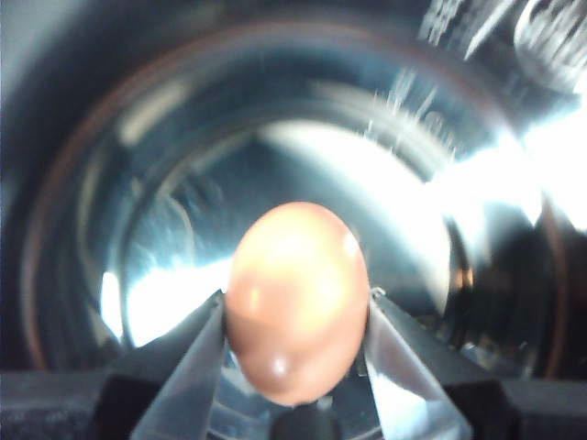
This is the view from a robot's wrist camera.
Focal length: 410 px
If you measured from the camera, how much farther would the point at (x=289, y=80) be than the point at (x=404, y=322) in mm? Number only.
85
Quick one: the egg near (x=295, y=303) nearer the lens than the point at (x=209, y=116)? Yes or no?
yes
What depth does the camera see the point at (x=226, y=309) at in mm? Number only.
118
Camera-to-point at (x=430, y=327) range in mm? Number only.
188
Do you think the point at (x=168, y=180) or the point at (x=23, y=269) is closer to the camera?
point at (x=23, y=269)
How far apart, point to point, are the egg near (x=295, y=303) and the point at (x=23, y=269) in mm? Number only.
130
